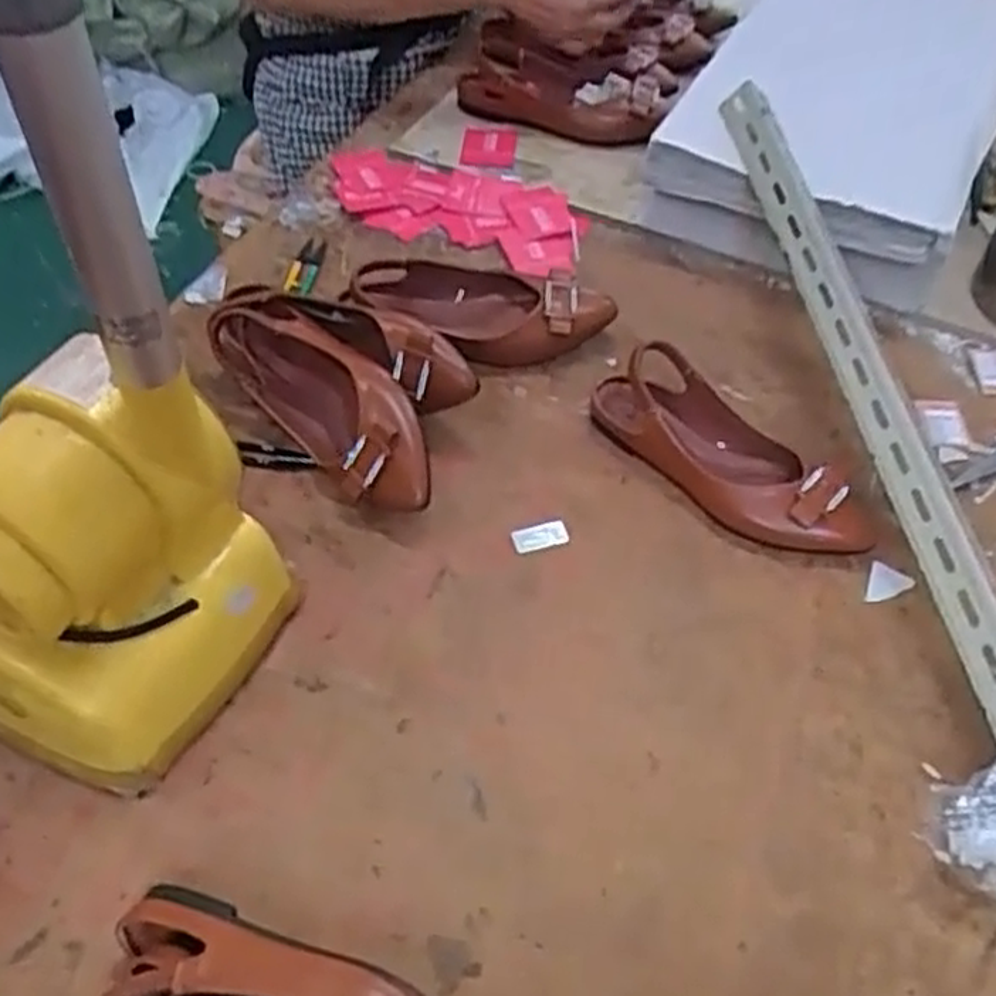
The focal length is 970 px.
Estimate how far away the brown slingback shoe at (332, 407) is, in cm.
75.8
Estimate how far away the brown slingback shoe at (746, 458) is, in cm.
74.2
